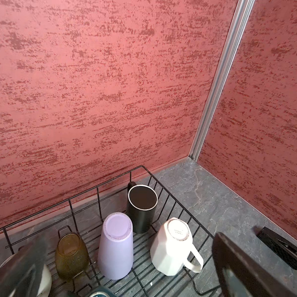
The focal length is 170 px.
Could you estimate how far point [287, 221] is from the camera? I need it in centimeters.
63.4 cm or so.

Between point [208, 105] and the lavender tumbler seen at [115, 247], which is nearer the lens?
The lavender tumbler seen at [115, 247] is closer to the camera.

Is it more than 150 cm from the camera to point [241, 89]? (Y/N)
N

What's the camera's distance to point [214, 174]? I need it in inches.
That's 32.3 in.

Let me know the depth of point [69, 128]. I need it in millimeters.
I'd estimate 402 mm.

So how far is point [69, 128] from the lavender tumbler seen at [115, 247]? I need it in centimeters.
Roughly 27.5 cm in a straight line.

